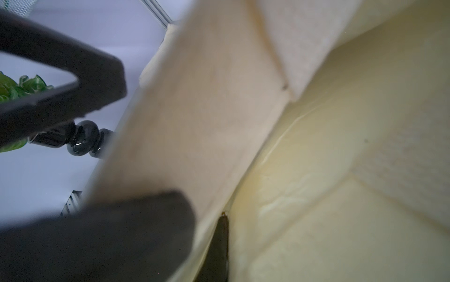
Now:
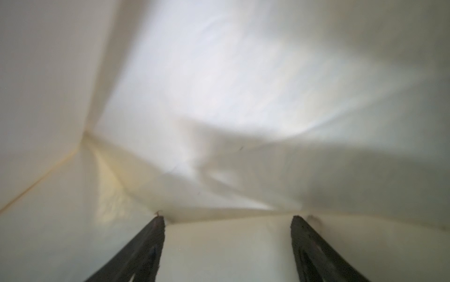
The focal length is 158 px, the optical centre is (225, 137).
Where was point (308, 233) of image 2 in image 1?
on the gripper
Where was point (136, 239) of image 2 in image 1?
on the gripper
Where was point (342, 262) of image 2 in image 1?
on the gripper
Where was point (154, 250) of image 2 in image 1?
on the gripper
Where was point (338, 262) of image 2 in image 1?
on the gripper
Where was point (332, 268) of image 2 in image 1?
on the gripper
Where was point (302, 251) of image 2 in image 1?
on the gripper
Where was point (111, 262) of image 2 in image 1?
on the gripper
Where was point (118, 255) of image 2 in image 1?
on the gripper
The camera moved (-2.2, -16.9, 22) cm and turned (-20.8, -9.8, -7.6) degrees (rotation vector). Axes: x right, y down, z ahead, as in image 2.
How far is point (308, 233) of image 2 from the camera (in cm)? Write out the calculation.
In image 1: it moves with the camera, so can't triangulate
Depth ≈ 7.9 cm
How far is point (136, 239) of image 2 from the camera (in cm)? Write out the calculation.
In image 1: it moves with the camera, so can't triangulate
Depth ≈ 7.3 cm
